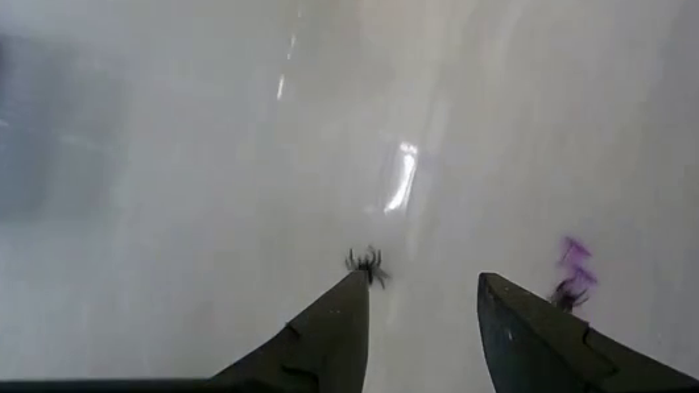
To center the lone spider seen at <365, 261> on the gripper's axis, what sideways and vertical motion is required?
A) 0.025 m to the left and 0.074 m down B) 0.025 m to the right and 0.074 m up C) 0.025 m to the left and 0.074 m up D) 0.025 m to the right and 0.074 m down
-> A) 0.025 m to the left and 0.074 m down
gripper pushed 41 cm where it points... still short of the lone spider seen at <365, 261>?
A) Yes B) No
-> B) No
